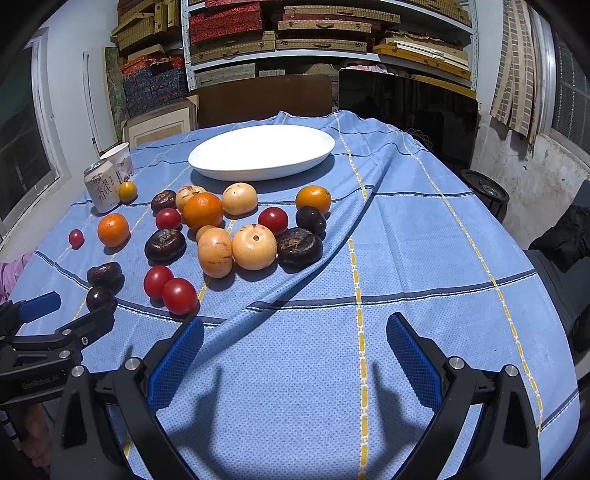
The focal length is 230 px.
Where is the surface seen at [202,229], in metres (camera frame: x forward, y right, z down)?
(0.212, -0.093, -0.022)

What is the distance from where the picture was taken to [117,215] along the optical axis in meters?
0.225

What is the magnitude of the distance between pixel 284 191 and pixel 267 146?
182 mm

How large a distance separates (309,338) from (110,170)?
0.408 metres

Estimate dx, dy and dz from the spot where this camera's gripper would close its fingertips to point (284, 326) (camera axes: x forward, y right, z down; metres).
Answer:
(0.034, -0.010, 0.019)

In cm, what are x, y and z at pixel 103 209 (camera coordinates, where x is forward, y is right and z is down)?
(29.2, -34.4, -7.5)

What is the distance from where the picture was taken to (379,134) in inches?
19.11

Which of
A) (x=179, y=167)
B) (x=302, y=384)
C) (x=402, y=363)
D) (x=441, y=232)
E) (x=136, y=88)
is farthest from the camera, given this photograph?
(x=136, y=88)

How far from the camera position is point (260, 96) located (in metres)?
1.116

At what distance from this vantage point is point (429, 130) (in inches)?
43.03

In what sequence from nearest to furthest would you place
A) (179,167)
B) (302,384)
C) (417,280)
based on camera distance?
(302,384), (417,280), (179,167)

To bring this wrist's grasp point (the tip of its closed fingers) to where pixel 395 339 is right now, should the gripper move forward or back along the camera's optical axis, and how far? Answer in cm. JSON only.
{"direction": "back", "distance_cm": 3.4}

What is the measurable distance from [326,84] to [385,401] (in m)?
1.436

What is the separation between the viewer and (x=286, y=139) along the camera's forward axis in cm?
43.4

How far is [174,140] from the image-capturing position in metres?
0.588

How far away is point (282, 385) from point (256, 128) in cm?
48.6

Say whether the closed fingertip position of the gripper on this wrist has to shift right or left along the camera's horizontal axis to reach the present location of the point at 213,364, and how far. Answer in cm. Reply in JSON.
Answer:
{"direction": "left", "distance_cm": 6.0}

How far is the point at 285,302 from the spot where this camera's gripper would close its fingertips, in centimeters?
5.0

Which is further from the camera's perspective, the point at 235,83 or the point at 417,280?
the point at 235,83

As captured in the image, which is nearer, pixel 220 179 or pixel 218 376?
pixel 218 376

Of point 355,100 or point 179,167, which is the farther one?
point 355,100

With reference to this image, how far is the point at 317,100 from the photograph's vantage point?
1129mm

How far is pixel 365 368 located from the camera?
135 mm

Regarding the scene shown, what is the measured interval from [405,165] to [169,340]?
0.407m

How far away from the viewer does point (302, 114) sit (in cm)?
118.6

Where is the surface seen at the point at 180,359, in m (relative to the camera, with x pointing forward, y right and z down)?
(0.080, -0.049, 0.045)

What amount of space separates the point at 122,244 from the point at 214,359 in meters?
0.215
